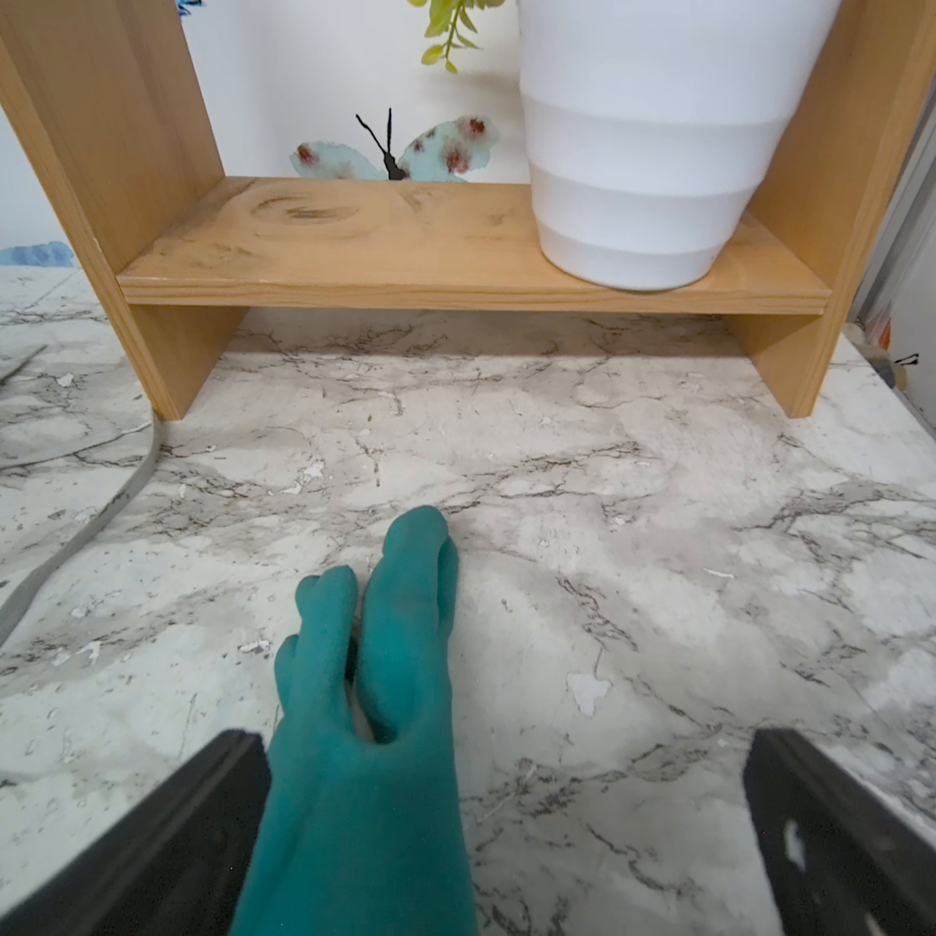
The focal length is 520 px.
<question>To aim at the teal glove, where should the TCP go, across and up or down? Reply in plain English.</question>
<answer>You'd go 3.2 centimetres to the left and 4.1 centimetres down.</answer>
<question>Give the along-axis distance from the fingertip plane to the teal glove. Reply in plain English.</question>
<answer>0.7 centimetres or so.</answer>
